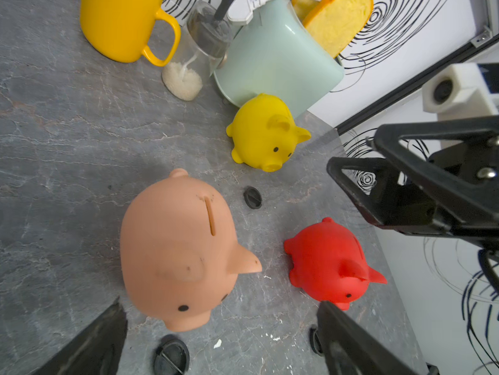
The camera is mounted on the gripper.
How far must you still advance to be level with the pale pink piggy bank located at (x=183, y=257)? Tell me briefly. Approx. 4.3cm.
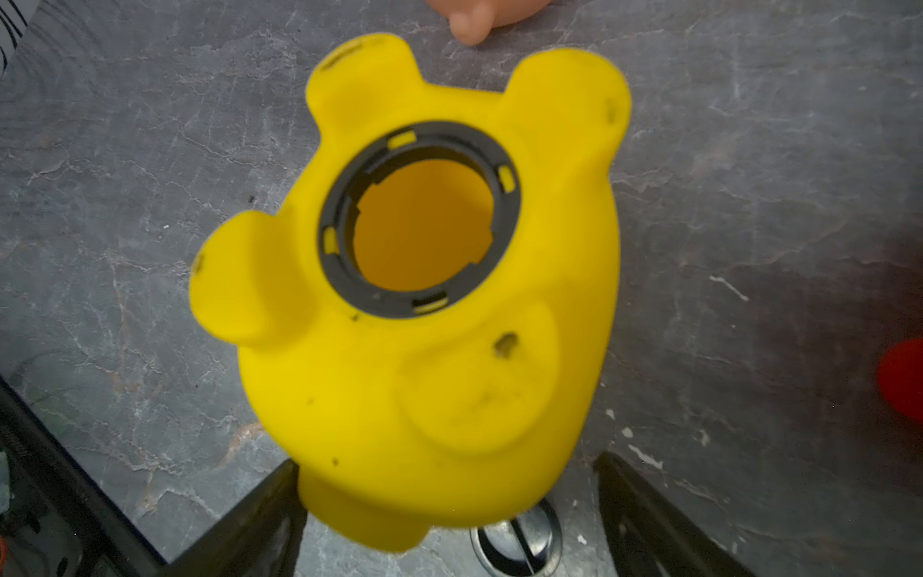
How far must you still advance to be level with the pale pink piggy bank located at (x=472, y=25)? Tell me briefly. Approx. 11.9cm.
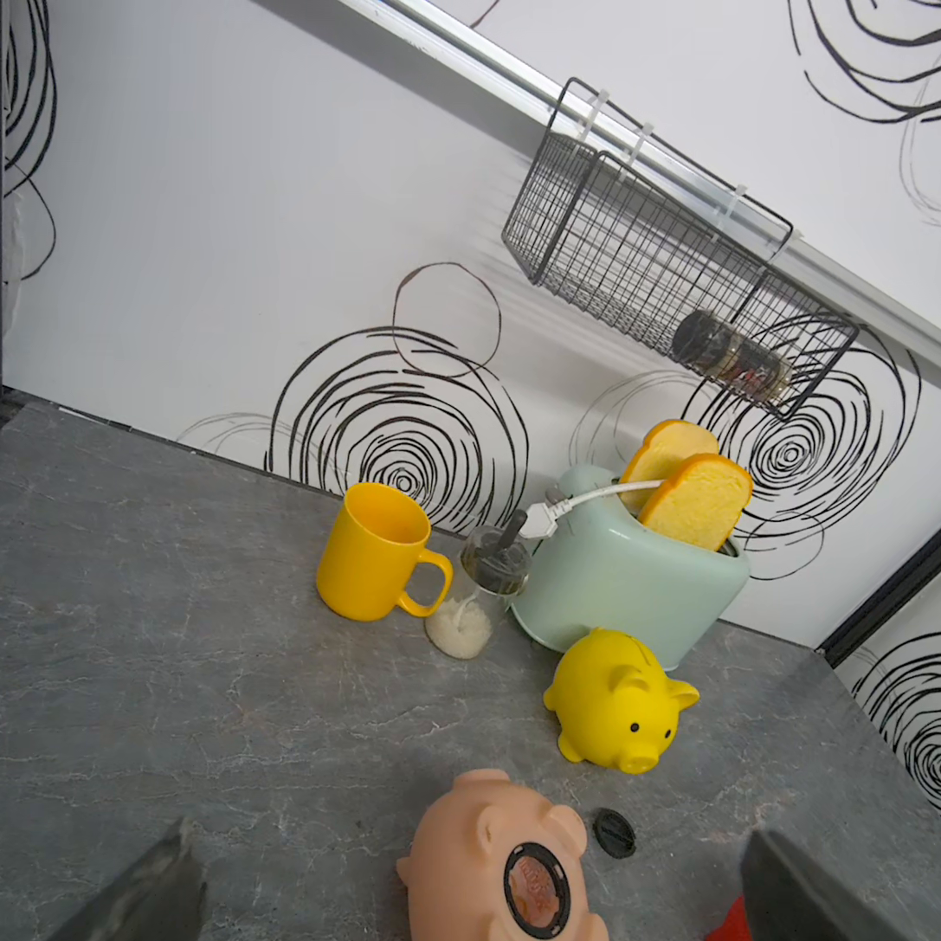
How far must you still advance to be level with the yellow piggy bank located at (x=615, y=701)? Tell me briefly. Approx. 30.7cm.
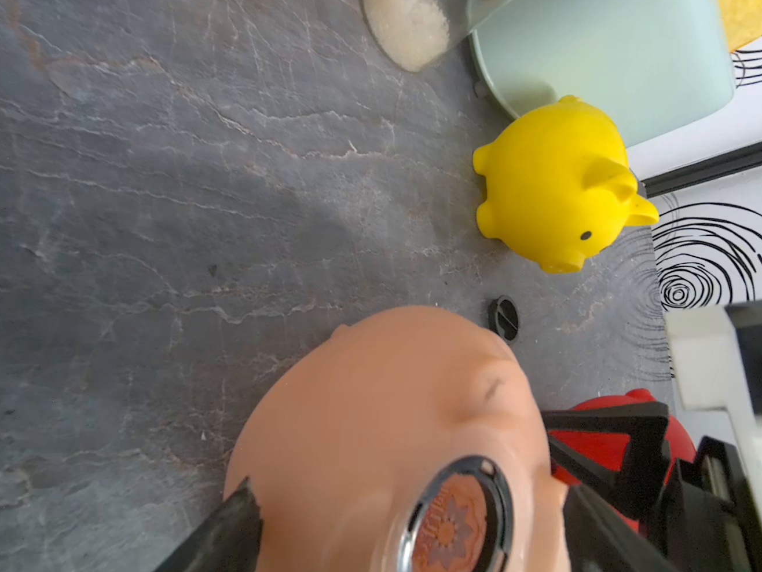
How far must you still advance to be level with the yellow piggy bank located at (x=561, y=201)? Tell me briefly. Approx. 19.3cm.
